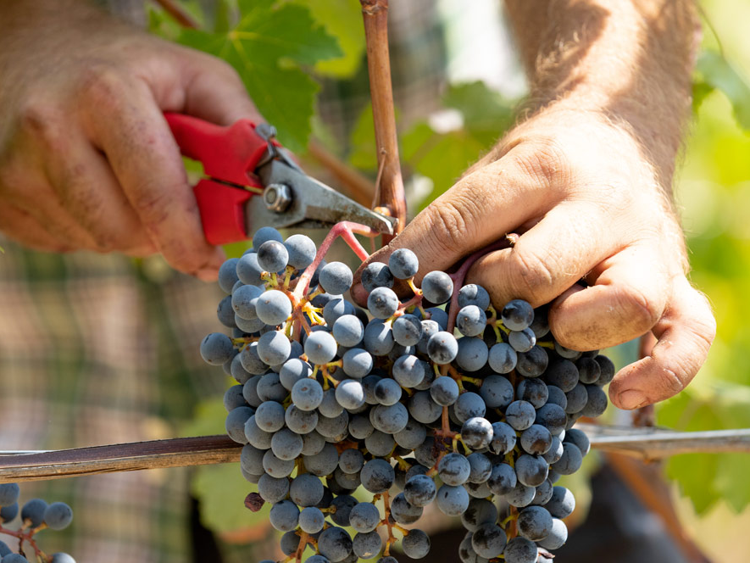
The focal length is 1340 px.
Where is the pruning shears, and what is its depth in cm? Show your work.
Position in the image: (258, 183)
Edges: (163, 115), (391, 231)
Size in the image = √((391 − 163)² + (231 − 115)²) = 256 px
Real size ≈ 10.7 cm
Distance = focal length × real size / size in the image = 1340 × 10.7 / 256 = 56.0 cm
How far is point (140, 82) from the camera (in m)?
0.582
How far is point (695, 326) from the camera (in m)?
0.446
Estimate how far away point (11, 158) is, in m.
0.607
